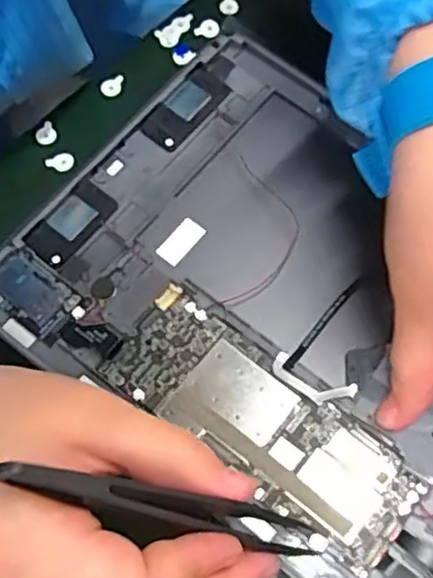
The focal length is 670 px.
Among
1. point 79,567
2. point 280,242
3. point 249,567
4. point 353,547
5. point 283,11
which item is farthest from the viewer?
point 283,11

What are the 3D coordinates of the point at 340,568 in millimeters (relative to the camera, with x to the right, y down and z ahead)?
(44, 98, 223)

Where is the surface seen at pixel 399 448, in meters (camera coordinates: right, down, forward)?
(0.067, 0.058, 0.235)

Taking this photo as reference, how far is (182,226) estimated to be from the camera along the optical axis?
0.927 ft

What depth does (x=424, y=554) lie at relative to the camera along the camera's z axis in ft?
0.725

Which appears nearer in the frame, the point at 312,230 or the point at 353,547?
the point at 353,547

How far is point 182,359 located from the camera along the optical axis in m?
0.258

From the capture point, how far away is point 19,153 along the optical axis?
0.324 m

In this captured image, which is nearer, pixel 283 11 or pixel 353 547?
pixel 353 547

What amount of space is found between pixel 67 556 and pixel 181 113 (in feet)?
0.651

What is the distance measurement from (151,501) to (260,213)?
142 mm

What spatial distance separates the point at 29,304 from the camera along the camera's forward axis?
0.885 ft

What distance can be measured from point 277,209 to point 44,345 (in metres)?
0.109

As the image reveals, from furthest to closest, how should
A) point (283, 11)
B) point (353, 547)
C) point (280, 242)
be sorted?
point (283, 11), point (280, 242), point (353, 547)

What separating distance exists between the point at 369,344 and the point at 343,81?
9.6 cm

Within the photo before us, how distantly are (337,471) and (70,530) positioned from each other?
0.106 meters

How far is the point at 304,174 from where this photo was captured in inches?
11.48

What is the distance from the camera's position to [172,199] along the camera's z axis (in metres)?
0.288

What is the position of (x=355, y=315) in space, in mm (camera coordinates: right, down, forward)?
(56, 11, 262)

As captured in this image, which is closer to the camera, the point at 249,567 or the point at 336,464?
the point at 249,567

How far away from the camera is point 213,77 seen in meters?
0.306

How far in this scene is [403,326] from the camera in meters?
0.213

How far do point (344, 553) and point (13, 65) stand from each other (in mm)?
222
